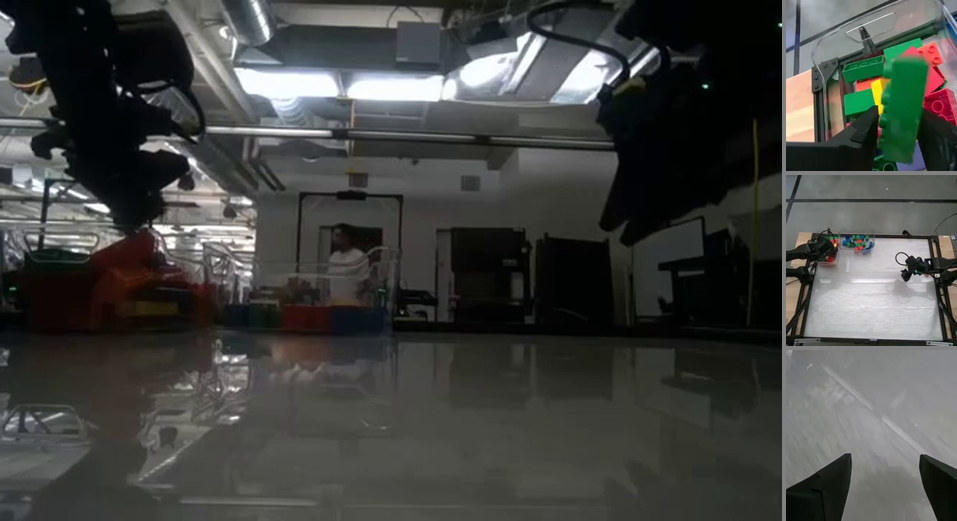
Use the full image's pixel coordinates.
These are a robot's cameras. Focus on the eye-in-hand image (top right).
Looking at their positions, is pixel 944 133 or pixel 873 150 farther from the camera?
pixel 873 150

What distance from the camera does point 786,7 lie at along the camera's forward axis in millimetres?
2427

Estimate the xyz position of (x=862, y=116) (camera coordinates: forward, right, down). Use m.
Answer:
(0.087, -0.005, 0.017)

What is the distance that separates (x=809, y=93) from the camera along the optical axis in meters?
0.330

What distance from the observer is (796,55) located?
185.6 centimetres

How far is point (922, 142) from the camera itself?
85mm

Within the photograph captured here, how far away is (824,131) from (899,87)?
0.719 ft

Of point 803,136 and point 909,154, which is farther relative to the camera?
point 803,136

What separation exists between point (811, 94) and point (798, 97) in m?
0.037

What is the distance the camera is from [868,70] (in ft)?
0.754

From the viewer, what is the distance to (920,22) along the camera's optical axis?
0.282m

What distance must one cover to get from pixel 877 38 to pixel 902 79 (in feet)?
0.774

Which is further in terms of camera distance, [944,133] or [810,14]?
[810,14]

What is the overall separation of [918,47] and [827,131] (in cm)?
20.0

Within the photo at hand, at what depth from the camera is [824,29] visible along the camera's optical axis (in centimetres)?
187.4

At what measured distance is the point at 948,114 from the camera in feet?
0.522

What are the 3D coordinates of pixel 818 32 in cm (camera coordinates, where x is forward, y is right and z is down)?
(189.2, -64.6, -64.9)

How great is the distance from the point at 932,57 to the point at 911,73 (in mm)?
149

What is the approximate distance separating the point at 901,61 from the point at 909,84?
0.012 metres

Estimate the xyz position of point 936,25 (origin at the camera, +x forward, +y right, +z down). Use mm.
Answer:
(268, 115, -106)

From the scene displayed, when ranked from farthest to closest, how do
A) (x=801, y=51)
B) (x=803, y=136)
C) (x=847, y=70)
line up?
(x=801, y=51)
(x=803, y=136)
(x=847, y=70)

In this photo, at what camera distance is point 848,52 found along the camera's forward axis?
311mm

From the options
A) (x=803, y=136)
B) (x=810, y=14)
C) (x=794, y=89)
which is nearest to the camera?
(x=803, y=136)
